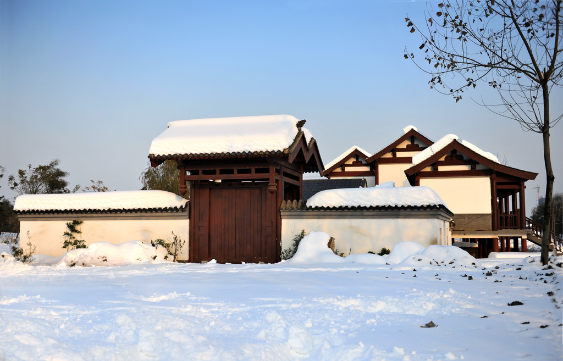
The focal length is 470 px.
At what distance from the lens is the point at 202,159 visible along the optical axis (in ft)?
49.8

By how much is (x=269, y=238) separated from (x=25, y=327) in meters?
10.6

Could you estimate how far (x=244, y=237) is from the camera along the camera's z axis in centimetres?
1527

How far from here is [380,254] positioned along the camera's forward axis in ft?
46.8

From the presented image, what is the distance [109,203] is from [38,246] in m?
3.06

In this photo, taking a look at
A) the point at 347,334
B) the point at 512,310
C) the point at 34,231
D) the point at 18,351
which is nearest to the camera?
the point at 18,351

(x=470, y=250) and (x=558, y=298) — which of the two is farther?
(x=470, y=250)

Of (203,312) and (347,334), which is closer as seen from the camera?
(347,334)

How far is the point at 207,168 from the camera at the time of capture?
15.2 m

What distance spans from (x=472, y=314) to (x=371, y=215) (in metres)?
8.78

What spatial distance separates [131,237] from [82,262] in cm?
232

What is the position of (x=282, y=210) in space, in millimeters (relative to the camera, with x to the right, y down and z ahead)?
(26, 934, 14906)

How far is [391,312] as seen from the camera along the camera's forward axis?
588 centimetres

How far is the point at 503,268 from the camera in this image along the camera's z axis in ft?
33.9

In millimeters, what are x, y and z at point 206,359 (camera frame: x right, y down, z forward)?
(-635, 1512, 4008)

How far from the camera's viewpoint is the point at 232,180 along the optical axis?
52.4ft

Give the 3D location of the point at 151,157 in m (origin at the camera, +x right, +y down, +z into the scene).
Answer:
(-4.13, -0.72, 15.04)

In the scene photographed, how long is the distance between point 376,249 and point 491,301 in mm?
7990

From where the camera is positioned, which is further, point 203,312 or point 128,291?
point 128,291

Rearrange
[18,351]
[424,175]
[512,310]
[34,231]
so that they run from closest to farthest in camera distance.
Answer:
[18,351] < [512,310] < [34,231] < [424,175]

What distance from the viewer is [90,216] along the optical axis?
16.4 m

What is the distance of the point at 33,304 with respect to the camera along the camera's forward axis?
20.8 ft

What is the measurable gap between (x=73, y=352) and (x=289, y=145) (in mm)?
10839
